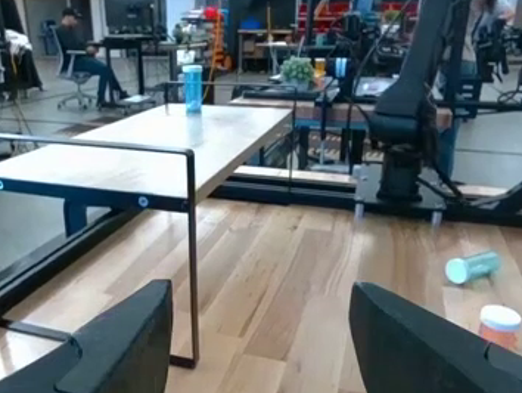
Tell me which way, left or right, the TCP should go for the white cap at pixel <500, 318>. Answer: right
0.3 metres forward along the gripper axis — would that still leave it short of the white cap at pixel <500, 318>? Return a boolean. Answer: false
